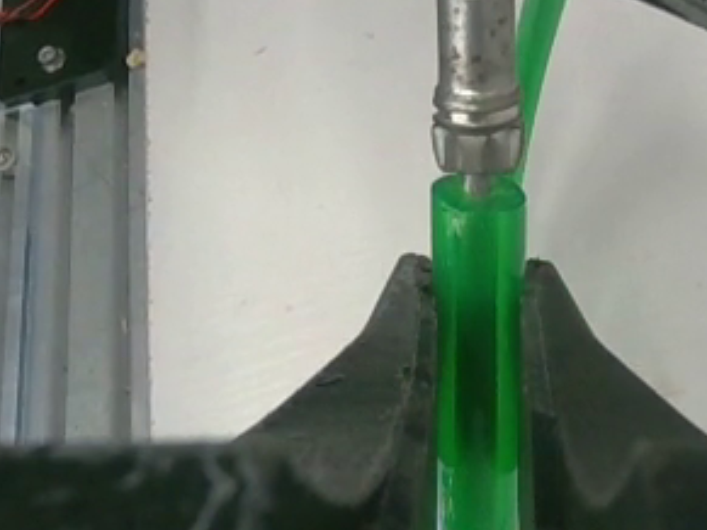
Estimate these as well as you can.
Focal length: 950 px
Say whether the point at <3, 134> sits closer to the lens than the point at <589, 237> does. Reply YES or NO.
NO
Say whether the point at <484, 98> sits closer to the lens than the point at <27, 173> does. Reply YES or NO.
YES
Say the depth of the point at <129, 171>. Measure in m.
0.463 metres
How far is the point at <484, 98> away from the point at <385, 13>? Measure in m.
0.343 metres
